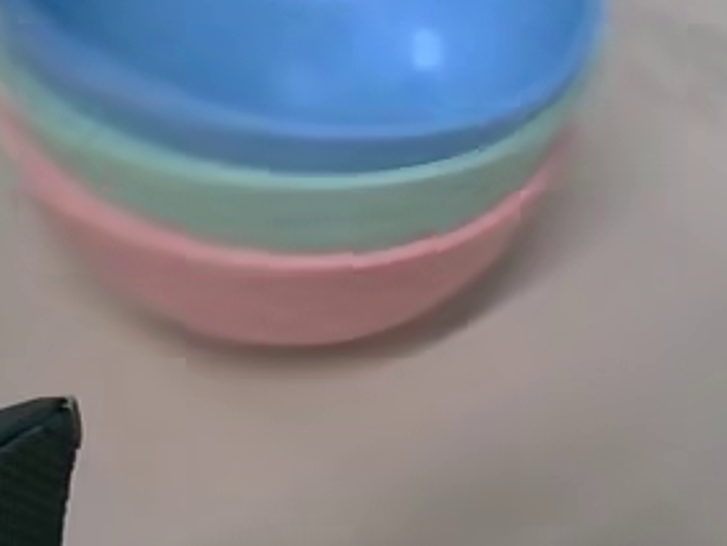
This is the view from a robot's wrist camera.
**Pixel (367, 236) from the green bowl at (278, 186), distance?**
2.3 centimeters

**Could you check if pixel (404, 199) is closer to the camera than 11 centimeters? Reply YES or NO.**
NO

**Tell me the distance between the pink bowl at (278, 278) and pixel (555, 393).**
8.8 centimeters

